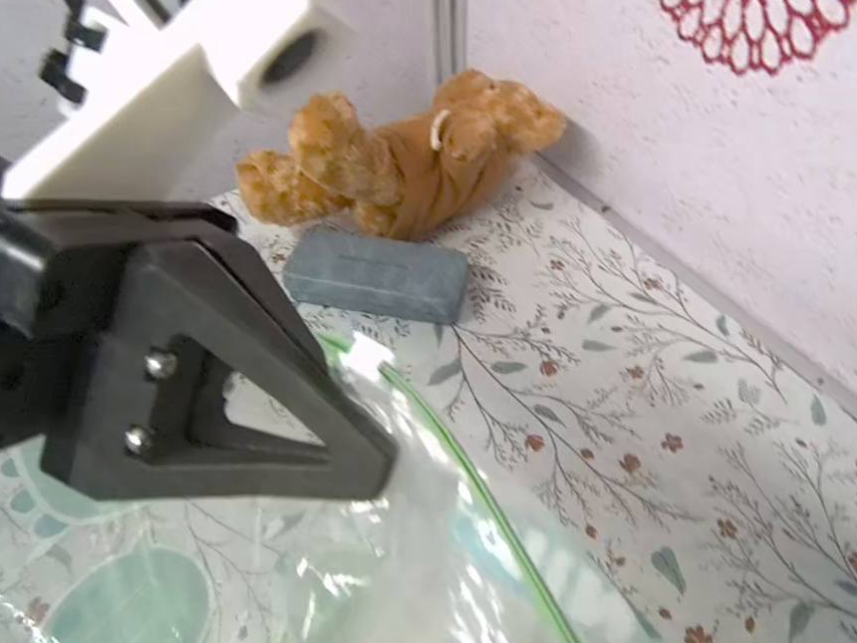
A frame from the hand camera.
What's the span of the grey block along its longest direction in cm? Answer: 16 cm
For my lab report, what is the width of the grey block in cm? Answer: 7 cm
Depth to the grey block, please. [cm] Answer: 60 cm
